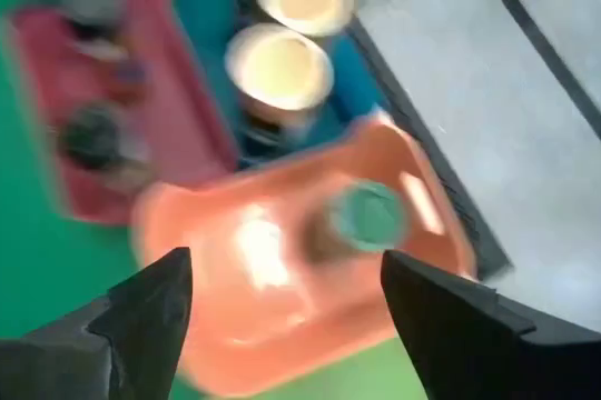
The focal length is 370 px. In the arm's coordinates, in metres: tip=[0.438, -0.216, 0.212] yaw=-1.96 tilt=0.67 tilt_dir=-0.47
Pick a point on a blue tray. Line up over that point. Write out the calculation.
Blue tray: at (208, 20)
Going straight down, the gripper lands at: (251, 298)
Error right in the image: about -0.046 m
Error up in the image: about 0.265 m
Image right, in the arm's axes = (cos(yaw), sin(yaw)) = (cos(-1.96), sin(-1.96)) = (-0.379, -0.925)
Image up, in the arm's axes = (-sin(yaw), cos(yaw)) = (0.925, -0.379)
Move = error right * image right + error up * image up = -0.046 * (-0.379, -0.925) + 0.265 * (0.925, -0.379) = (0.263, -0.058) m
Goal = tip + move = (0.438, -0.216) + (0.263, -0.058) = (0.701, -0.274) m
Length of the move = sqrt(0.263^2 + (-0.058)^2) = 0.269 m
Lined up before the move (within 0.02 m)? 0.269 >= 0.02, so no
